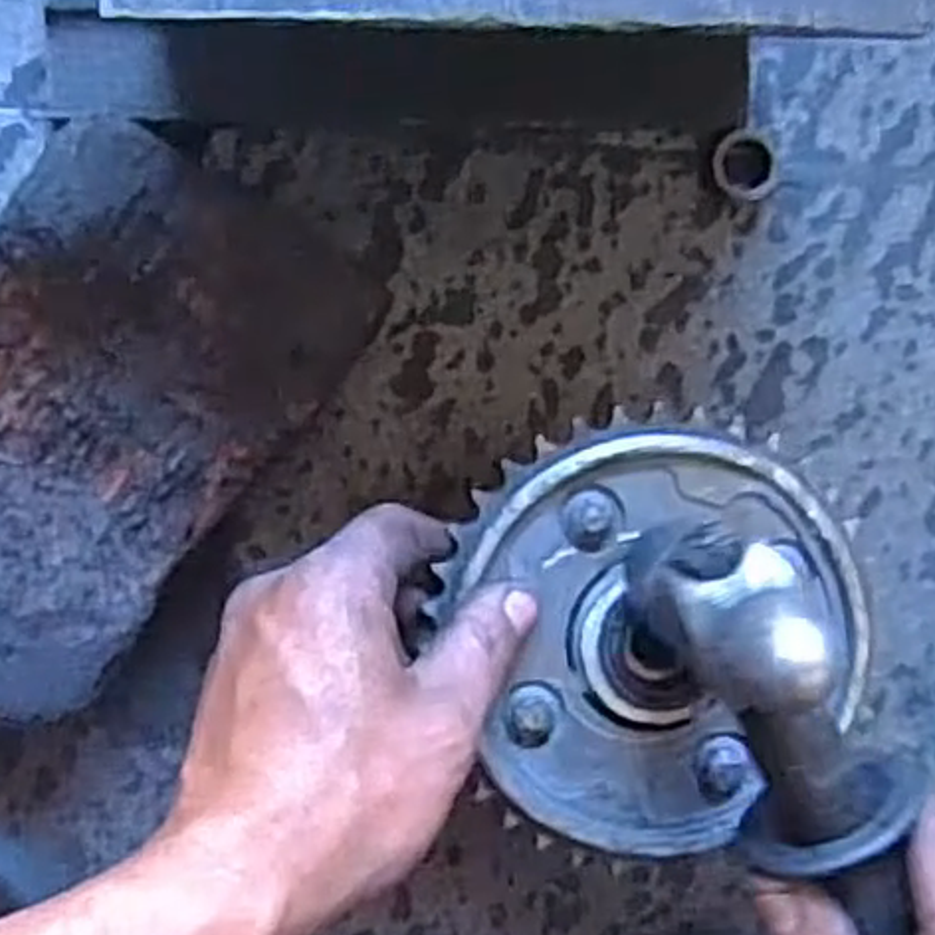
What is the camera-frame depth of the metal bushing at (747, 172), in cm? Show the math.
Edges: (743, 128), (743, 207)
True size across the view ≈ 2.7 cm
Apparent size = 207 - 128 = 79 px
Focal length ≈ 1320 px
Depth = focal length · true size / apparent size = 1320 · 2.7 / 79 = 45.1 cm
